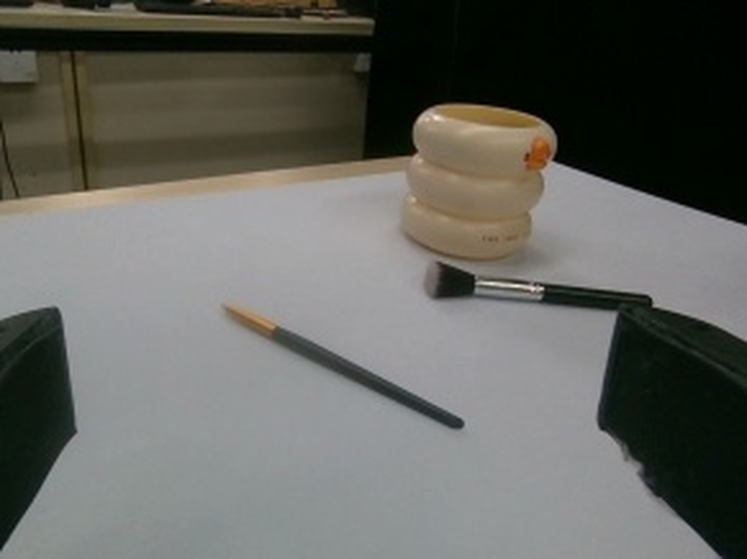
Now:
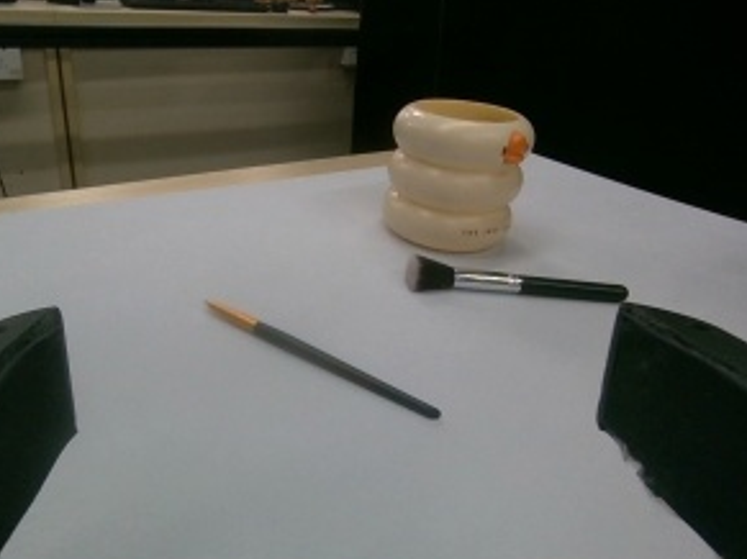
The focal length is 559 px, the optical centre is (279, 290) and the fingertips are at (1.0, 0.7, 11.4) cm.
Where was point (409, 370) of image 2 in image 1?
[430, 378]
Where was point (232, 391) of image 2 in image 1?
[249, 396]
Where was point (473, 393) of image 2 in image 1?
[495, 402]
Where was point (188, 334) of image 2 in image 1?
[203, 338]
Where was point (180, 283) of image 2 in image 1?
[196, 286]
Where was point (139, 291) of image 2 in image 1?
[155, 293]
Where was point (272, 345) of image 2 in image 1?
[290, 350]
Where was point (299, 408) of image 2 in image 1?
[317, 415]
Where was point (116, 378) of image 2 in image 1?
[131, 381]
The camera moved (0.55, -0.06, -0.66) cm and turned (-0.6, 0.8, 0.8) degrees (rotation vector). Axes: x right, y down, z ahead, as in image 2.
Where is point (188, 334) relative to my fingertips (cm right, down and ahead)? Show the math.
Same point in image 1: (203, 338)
Lens distortion: small
With the camera's turn undone = (203, 338) rotated by (0.6, -0.8, -0.8) degrees = (196, 333)
Shift in x = 196 - 188 = 8 px, too small to triangulate
Depth by eye: about 31.5 cm
Right of the camera = (x - centre x) * depth / focal length = (188 - 279) * 31.5 / 559 = -5.1 cm
Down from the camera = (y - centre y) * depth / focal length = (334 - 290) * 31.5 / 559 = 2.5 cm
Offset = (right, down, depth) - fingertips = (-5.1, 2.5, 31.5) - (1.0, 0.7, 11.4) = (-6.1, 1.8, 20.1) cm
Between the fingers? no
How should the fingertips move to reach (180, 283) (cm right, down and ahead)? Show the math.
Same point in image 1: (196, 286)
Lens distortion: small
With the camera's turn undone = (196, 286) rotated by (0.6, -0.8, -0.8) degrees = (188, 281)
Shift in x = 188 - 180 = 8 px, too small to triangulate
Depth by eye: about 36.5 cm
Right of the camera = (x - centre x) * depth / focal length = (180 - 279) * 36.5 / 559 = -6.5 cm
Down from the camera = (y - centre y) * depth / focal length = (283 - 290) * 36.5 / 559 = -0.5 cm
Offset = (right, down, depth) - fingertips = (-6.5, -0.5, 36.5) - (1.0, 0.7, 11.4) = (-7.5, -1.2, 25.1) cm
Between the fingers? no
